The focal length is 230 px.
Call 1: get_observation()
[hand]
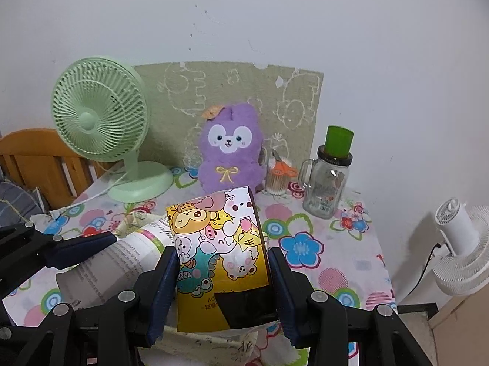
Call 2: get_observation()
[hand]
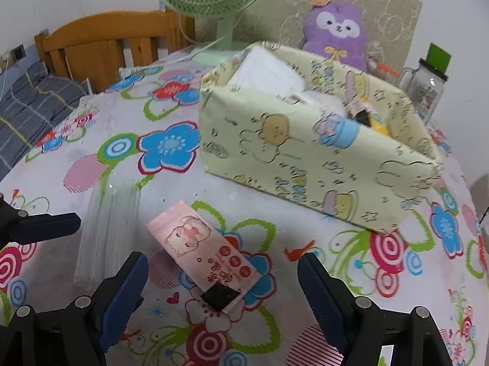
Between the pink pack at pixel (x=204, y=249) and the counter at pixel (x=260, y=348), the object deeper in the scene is the pink pack.
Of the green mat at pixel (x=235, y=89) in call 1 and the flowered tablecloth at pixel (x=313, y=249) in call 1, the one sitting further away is the green mat.
